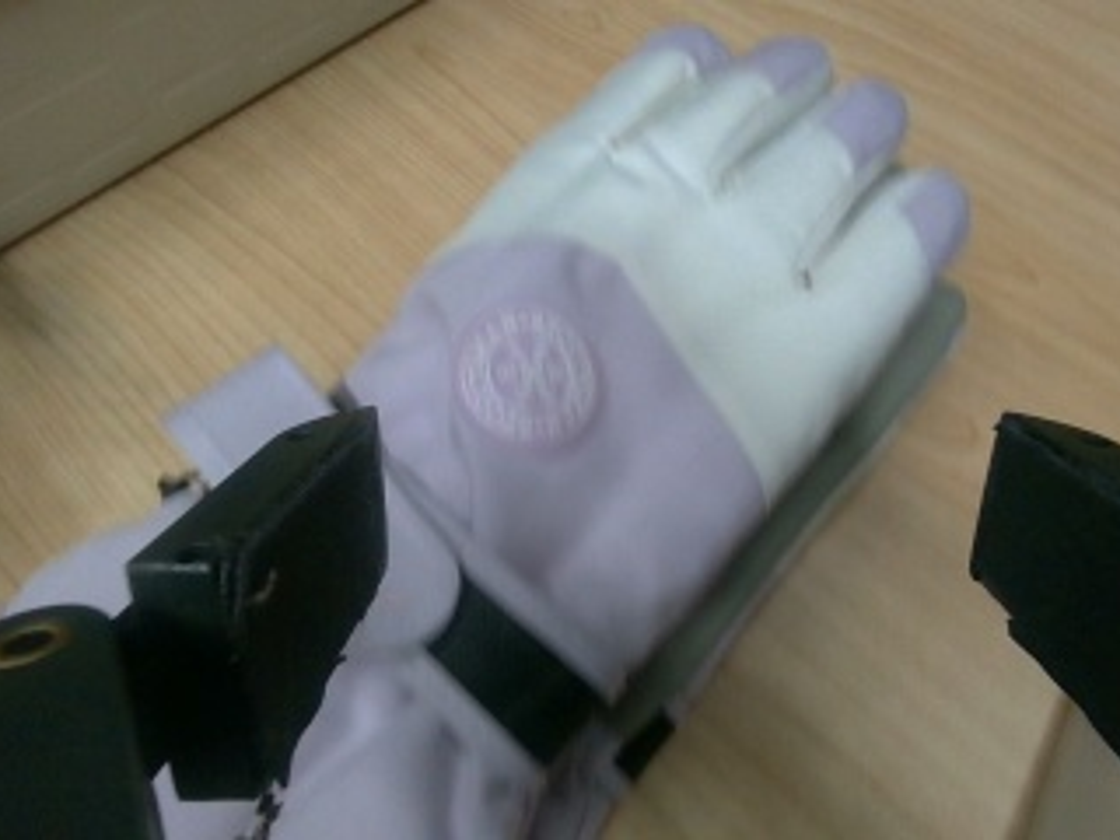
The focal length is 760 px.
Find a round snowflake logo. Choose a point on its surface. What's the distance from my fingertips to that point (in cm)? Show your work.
Where the fingertips would meet: pixel (663, 477), depth ≈ 11.2 cm
Round snowflake logo: pixel (526, 365), depth ≈ 14.8 cm
Forward = object depth - fingertip depth = 14.8 - 11.2 = 3.6 cm
Right of the fingertips ≈ -2.4 cm
Down from the fingertips ≈ -1.9 cm
Total distance = sqrt(forward^2 + right^2 + down^2) = sqrt(3.6^2 + (-2.4)^2 + (-1.9)^2) = 4.7 cm
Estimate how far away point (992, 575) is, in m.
0.09
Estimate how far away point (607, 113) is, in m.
0.19
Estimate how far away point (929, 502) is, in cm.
20.8
